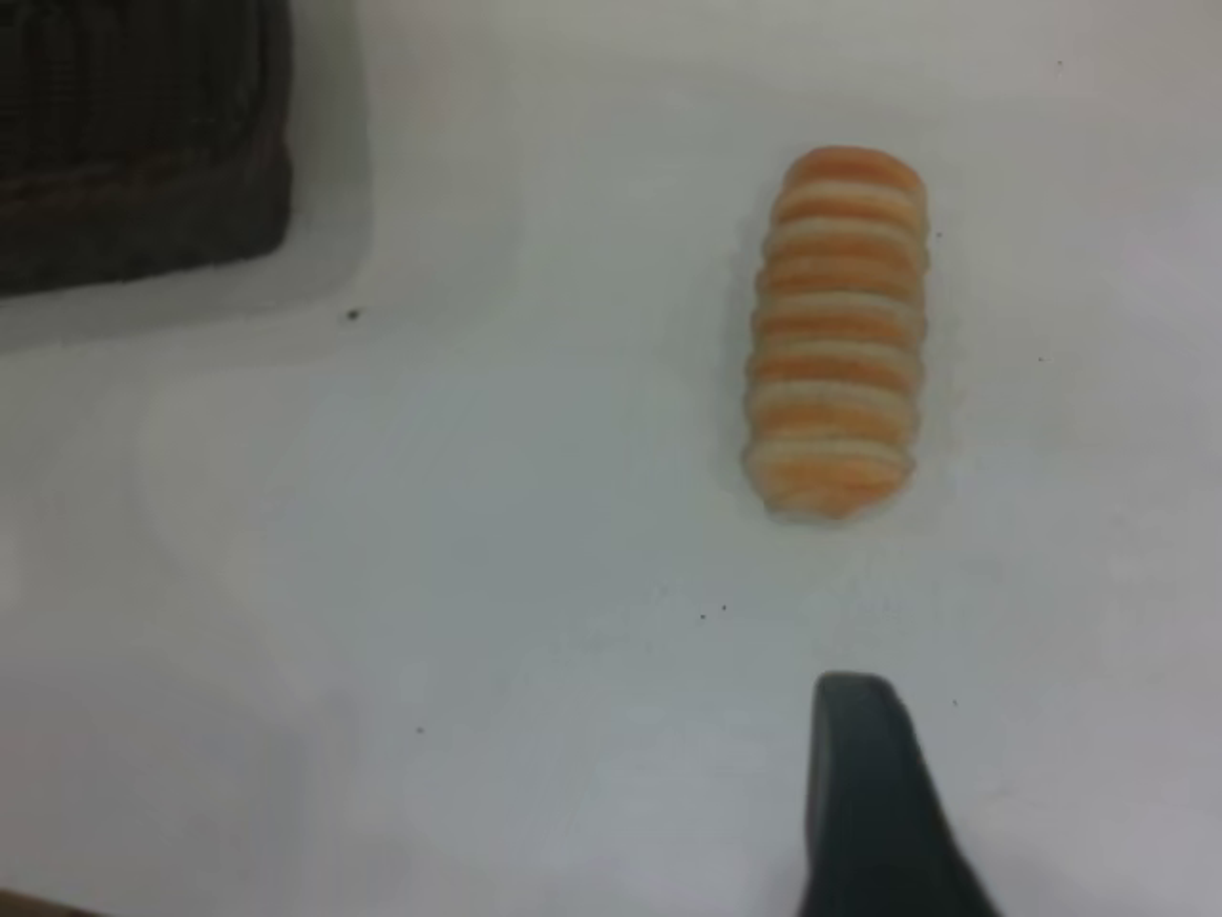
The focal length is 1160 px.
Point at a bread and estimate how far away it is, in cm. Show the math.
Pixel: (837, 323)
Edges: (820, 514), (858, 147)
Size in the image = √((858 − 820)² + (514 − 147)²) = 369 px
Physical size ≈ 14.2 cm
Distance = focal length × physical size ÷ size in the image = 1160 × 14.2 ÷ 369 = 44.6 cm
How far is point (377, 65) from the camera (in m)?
0.53
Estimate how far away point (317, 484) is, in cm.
46.5
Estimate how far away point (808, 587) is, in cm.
43.2
